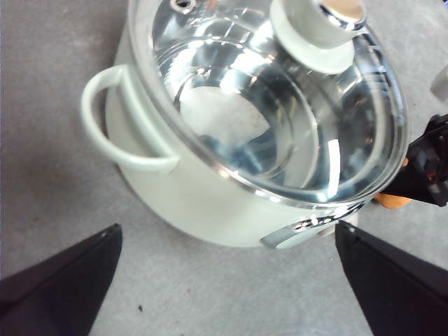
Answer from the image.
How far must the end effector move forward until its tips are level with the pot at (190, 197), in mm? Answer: About 86 mm.
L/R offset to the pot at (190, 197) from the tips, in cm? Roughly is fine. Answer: It comes to 3 cm left.
